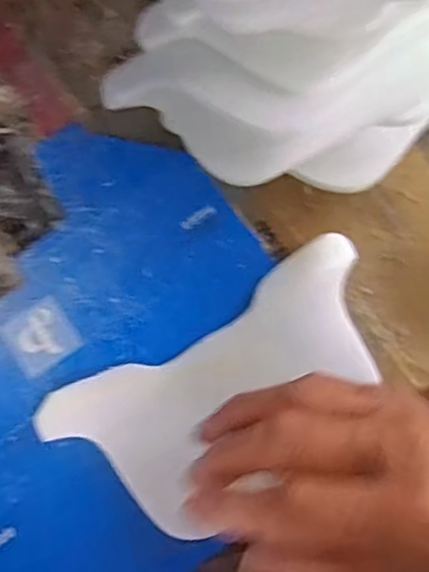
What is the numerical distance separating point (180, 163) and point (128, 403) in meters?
0.19

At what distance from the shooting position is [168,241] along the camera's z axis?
46.9 centimetres

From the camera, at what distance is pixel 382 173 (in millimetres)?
482

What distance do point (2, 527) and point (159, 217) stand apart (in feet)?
0.82

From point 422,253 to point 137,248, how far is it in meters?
0.22

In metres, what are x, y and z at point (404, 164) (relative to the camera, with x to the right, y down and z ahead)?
(0.150, -0.097, 0.493)

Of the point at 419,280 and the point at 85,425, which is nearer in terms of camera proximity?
the point at 85,425

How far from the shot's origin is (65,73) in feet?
1.64

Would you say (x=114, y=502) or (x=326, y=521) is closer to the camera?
(x=326, y=521)

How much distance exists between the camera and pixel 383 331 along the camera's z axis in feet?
1.54

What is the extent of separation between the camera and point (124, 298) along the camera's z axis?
462 millimetres

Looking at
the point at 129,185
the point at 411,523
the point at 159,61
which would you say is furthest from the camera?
the point at 129,185

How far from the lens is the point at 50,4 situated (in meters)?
0.51

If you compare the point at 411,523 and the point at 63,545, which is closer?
the point at 411,523

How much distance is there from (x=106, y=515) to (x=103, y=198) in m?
0.23

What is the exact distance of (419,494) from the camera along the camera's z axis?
0.745 ft

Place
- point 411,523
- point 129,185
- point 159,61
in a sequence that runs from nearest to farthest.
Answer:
point 411,523, point 159,61, point 129,185

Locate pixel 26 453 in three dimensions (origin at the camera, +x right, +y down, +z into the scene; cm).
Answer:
(-13.5, 11.9, 43.9)

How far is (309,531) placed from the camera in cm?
23.1

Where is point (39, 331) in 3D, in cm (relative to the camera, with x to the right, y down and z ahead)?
(-13.2, 3.4, 45.6)

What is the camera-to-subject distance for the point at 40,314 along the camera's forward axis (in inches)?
18.00

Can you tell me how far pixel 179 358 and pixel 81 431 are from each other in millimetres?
87

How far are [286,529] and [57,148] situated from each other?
350 mm
